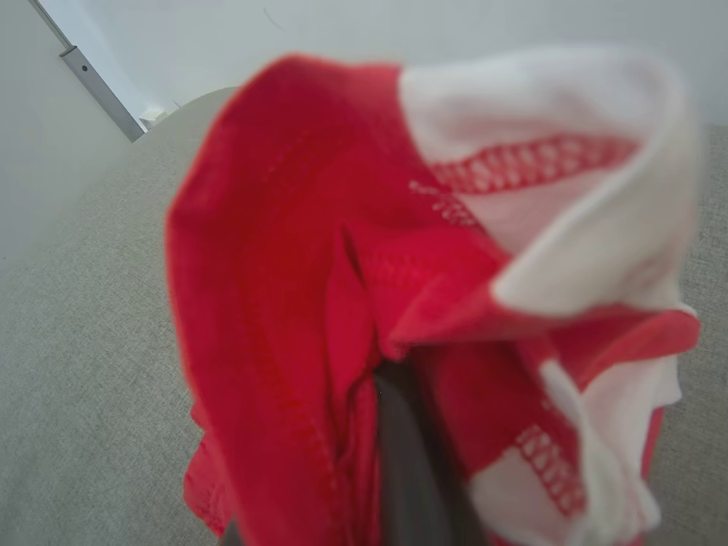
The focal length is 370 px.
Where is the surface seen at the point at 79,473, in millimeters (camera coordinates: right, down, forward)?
(-112, 79, 143)

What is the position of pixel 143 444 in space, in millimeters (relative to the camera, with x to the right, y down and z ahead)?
(-85, 66, 144)

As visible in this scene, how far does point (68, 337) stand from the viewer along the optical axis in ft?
0.599

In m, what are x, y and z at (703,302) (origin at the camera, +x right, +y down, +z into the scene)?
(0.125, 0.011, 0.132)

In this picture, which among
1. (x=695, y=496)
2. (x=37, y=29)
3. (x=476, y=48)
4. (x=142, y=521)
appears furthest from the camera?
(x=37, y=29)

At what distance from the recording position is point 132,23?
2.086ft

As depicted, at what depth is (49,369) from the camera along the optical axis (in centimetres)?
17.5

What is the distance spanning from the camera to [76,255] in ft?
0.716

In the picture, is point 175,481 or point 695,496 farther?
point 175,481

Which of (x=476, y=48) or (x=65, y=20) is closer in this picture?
(x=476, y=48)

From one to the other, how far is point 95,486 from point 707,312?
0.779 ft

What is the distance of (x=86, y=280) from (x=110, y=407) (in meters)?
0.085

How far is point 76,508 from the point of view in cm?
13.7

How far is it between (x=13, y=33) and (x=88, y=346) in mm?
888

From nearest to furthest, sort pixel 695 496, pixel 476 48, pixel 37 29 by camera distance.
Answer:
pixel 695 496, pixel 476 48, pixel 37 29

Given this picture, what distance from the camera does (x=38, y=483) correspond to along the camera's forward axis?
14.5 centimetres

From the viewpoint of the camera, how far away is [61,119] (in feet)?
2.579

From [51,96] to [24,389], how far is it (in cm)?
87.7

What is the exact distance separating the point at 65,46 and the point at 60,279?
0.853 m

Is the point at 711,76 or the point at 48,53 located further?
the point at 48,53

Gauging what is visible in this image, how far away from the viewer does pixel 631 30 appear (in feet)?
0.948

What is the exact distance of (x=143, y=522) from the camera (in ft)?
0.422

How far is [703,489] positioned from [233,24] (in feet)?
2.124
